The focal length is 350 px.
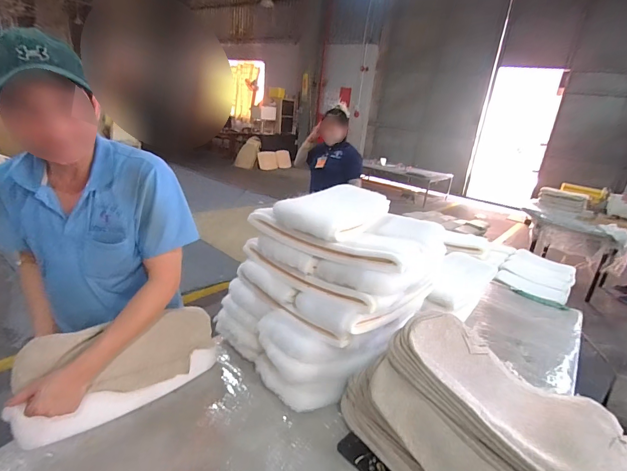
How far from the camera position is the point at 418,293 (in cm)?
102.4

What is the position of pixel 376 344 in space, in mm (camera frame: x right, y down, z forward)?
(181, 310, 1002)

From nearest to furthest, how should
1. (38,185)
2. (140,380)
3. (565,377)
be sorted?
(38,185)
(140,380)
(565,377)

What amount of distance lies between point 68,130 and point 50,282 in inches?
17.02

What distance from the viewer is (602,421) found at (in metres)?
0.682

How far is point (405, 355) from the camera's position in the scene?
0.811 meters

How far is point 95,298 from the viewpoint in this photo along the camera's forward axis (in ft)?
2.899

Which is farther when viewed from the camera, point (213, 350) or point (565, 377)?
point (565, 377)

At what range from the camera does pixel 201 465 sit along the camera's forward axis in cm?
79.4

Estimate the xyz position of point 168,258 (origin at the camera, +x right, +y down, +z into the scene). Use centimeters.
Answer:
(-35.7, 5.8, 87.7)

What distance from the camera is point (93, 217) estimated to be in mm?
837

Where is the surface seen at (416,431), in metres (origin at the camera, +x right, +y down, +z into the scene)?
(0.214, 0.406, 0.726)

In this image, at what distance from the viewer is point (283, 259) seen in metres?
0.972

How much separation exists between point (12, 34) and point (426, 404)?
1046 mm

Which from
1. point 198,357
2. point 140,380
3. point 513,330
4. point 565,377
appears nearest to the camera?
point 140,380

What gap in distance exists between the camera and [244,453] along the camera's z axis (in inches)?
32.62

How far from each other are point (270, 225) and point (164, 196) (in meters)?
0.276

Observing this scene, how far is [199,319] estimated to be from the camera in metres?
0.995

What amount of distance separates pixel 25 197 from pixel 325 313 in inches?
29.78

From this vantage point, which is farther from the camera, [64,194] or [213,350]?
[213,350]

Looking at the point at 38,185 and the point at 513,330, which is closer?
the point at 38,185

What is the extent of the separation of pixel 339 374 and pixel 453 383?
31.8 centimetres

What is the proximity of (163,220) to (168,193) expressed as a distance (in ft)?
0.217
